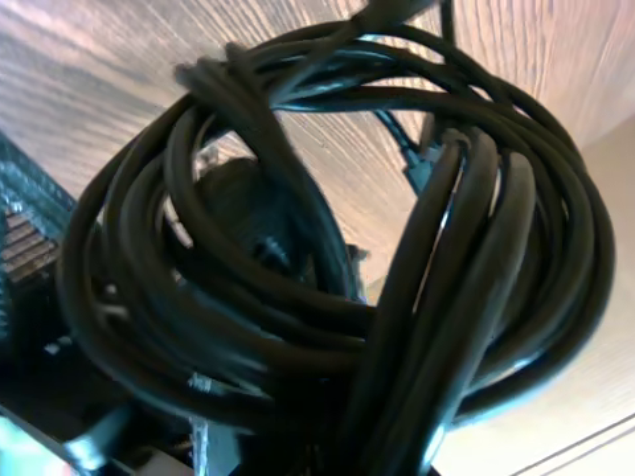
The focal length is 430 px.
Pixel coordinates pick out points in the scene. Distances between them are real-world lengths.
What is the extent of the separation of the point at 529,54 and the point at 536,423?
2.077 ft

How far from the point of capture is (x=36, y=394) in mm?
144

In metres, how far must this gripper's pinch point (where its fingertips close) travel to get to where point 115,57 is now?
0.217

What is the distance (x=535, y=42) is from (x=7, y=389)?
46.8 cm

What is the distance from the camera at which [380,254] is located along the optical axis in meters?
0.742

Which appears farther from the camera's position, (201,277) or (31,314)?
(31,314)

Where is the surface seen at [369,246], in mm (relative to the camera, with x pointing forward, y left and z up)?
(681, -84, -14)

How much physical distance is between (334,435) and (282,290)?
0.028 metres

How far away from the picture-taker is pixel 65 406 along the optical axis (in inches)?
5.43

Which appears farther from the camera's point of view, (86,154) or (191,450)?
(86,154)

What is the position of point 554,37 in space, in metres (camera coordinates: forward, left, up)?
(0.407, -0.235, 0.199)

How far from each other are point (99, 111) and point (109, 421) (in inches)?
7.40

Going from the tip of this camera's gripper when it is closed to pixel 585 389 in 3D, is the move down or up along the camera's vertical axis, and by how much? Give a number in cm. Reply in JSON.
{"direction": "down", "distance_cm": 23.1}

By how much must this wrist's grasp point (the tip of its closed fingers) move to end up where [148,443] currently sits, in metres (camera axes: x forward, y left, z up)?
(0.046, 0.060, -0.032)

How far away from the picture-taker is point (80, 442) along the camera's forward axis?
12.6 centimetres

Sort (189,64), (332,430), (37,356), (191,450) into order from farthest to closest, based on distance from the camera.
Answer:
(189,64) > (37,356) > (191,450) > (332,430)

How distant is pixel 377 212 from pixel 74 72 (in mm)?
405

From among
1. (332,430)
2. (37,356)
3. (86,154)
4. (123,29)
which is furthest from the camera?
(86,154)

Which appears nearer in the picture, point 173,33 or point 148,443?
point 148,443

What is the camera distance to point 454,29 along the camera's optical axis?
323 millimetres

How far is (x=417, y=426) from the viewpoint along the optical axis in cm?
6.7

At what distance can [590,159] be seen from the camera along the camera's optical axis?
0.786 metres

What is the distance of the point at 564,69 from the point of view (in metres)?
0.473

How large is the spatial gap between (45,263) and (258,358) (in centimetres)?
11.0

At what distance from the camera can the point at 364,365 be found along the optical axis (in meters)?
0.073

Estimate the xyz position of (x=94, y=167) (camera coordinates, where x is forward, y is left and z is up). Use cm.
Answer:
(29.0, 14.5, 4.6)

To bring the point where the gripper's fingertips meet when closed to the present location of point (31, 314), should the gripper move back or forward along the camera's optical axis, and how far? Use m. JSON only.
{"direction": "forward", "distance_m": 0.058}
